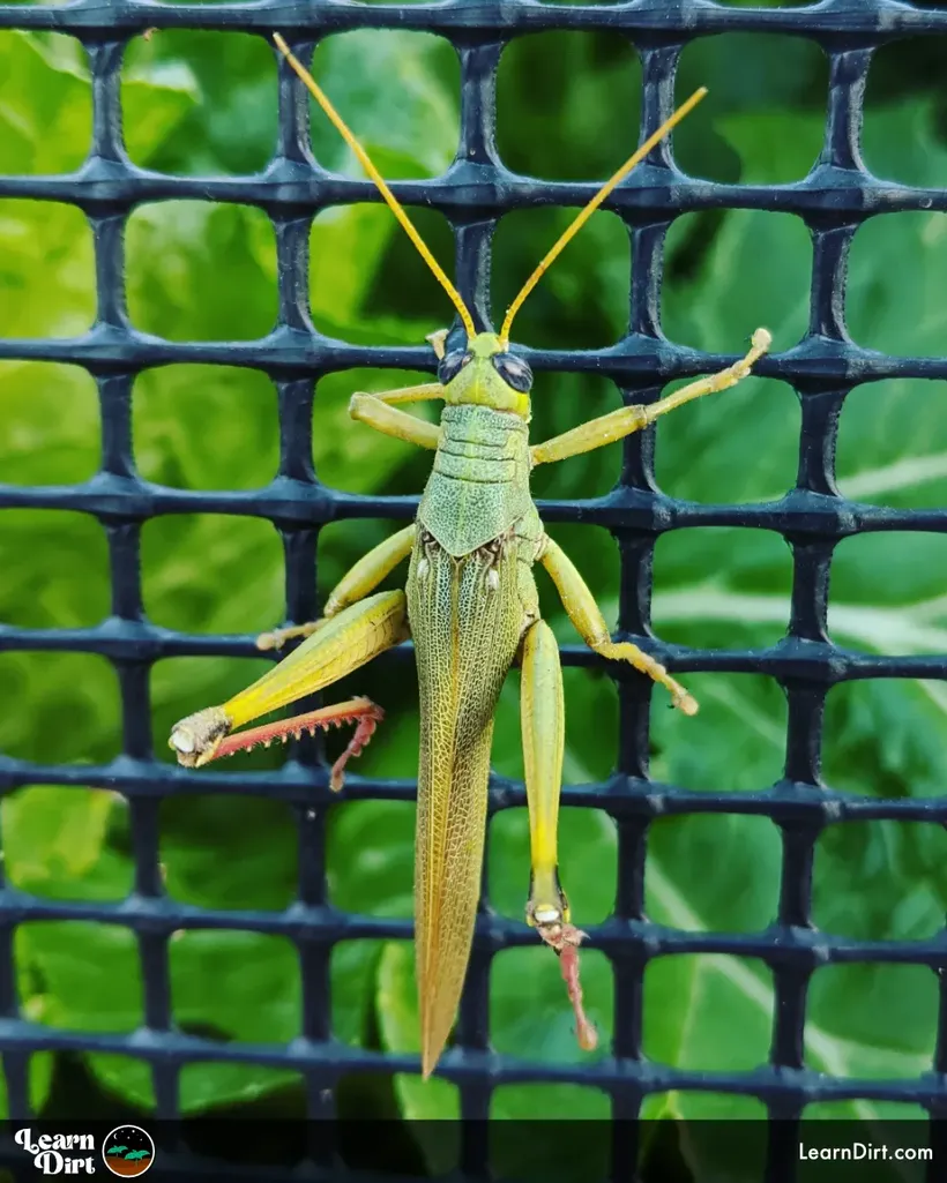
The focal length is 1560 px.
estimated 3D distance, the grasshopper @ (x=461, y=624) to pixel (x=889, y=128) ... 5.9 cm
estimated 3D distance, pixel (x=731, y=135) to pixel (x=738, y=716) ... 4.9 cm
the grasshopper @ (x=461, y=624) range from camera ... 11.2 cm
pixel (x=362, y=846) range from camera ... 13.3 cm
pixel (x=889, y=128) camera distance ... 13.3 cm
